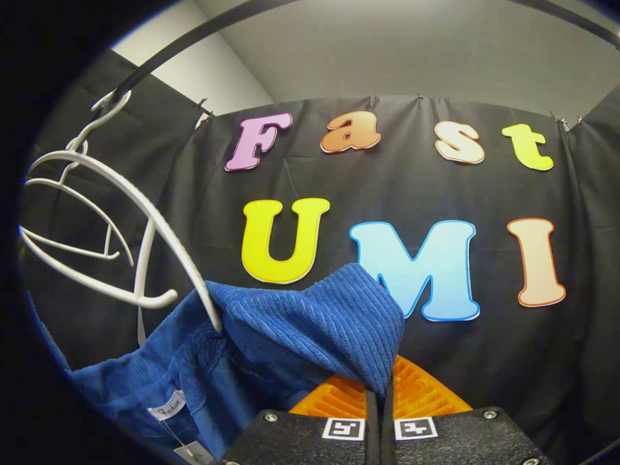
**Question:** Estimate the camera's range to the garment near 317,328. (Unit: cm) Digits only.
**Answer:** 11.2

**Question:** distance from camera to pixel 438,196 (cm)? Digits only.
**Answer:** 62.3

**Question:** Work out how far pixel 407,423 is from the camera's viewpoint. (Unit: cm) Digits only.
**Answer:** 5.5

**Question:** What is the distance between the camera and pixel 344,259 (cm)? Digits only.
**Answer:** 65.6

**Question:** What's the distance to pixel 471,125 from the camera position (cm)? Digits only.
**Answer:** 67.0

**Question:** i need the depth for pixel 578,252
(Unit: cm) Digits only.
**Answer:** 37.5

